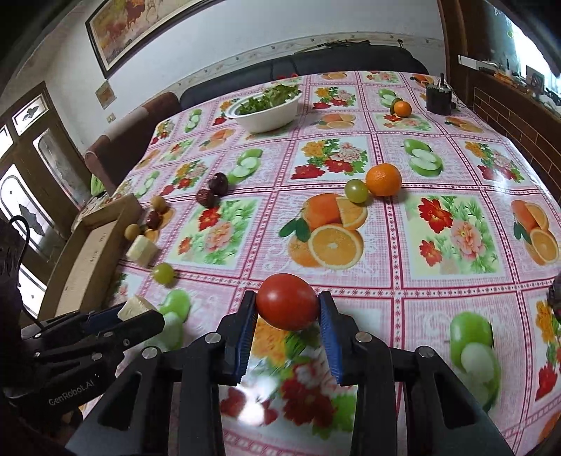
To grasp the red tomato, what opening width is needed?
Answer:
It's about 3.4 centimetres across.
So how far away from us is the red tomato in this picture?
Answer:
Maybe 10.6 centimetres.
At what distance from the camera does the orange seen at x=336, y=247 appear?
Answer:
17.8 centimetres, roughly.
